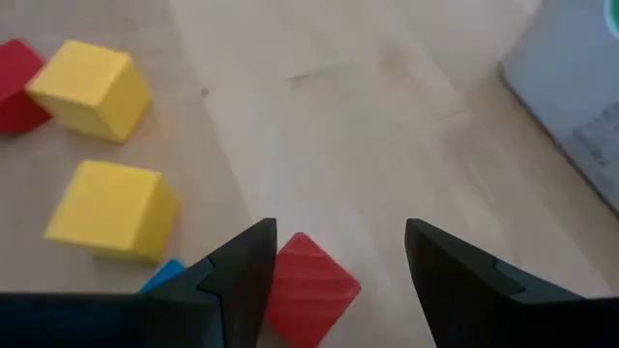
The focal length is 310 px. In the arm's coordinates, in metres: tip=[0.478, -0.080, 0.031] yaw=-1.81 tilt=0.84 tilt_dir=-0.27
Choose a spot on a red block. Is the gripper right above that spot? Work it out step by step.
Red block: at (309, 288)
Where the gripper would land: (330, 253)
Gap right in the picture ≈ -0.011 m
Gap up in the picture ≈ -0.019 m
Picture right, in the arm's axes = (cos(yaw), sin(yaw)) = (cos(-1.81), sin(-1.81)) = (-0.237, -0.972)
Picture up, in the arm's axes = (-sin(yaw), cos(yaw)) = (0.972, -0.237)
Move = gap right × picture right + gap up × picture up = -0.011 × (-0.237, -0.972) + (-0.019) × (0.972, -0.237) = (-0.016, 0.015) m
Target = tip + move = (0.478, -0.080) + (-0.016, 0.015) = (0.462, -0.065) m
Distance to move = √((-0.016)² + 0.015²) = 0.022 m
Lined up (within 0.02 m)? 0.022 ≥ 0.02, so no
